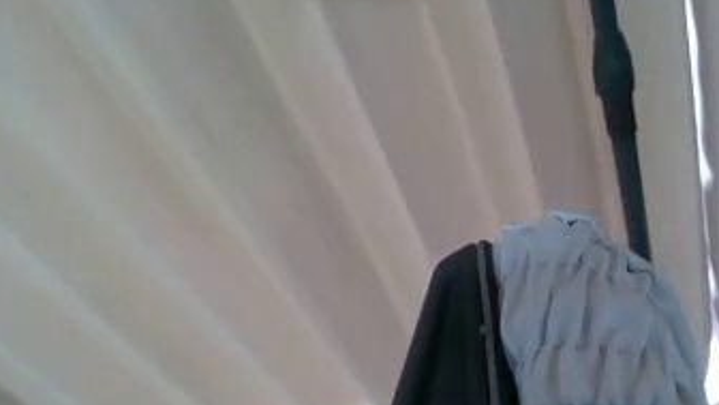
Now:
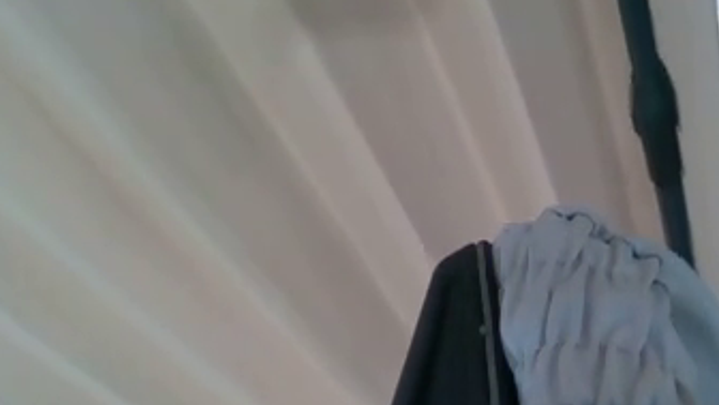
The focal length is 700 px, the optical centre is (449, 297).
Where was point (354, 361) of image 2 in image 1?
[338, 314]
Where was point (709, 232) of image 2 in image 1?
[669, 211]
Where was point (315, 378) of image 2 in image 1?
[300, 329]
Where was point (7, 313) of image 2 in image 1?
[20, 240]
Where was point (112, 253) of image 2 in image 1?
[124, 189]
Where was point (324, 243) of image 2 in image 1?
[319, 196]
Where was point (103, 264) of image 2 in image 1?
[115, 199]
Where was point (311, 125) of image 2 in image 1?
[316, 81]
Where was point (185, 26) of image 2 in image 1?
out of view
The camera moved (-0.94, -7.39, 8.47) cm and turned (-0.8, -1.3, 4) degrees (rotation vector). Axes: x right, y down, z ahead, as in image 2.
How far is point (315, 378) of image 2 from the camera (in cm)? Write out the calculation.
Match in image 1: (300, 329)
Lens distortion: small
With the camera's turn undone = (300, 329) rotated by (0.8, 1.3, -4) degrees = (319, 329)
Parallax in y = 329 - 378 = -49 px
Pixels from centre = 329 - 297 = 32 px
Depth = (focal length * move down - pixels from centre * move ahead) / parallax = (700 * (-7.39) - 32 * 8.47) / (-49) = (-5173 - 271.04) / (-49) = -5444.04 / (-49) = 111.1 cm
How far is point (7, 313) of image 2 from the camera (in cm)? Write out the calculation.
Match in image 1: (20, 240)
Lens distortion: small
With the camera's turn undone = (20, 240) rotated by (0.8, 1.3, -4) degrees = (38, 260)
Parallax in y = 260 - 313 = -53 px
Pixels from centre = 260 - 297 = -37 px
Depth = (focal length * move down - pixels from centre * move ahead) / parallax = (700 * (-7.39) - (-37) * 8.47) / (-53) = (-5173 - (-313.39)) / (-53) = -4859.61 / (-53) = 91.7 cm
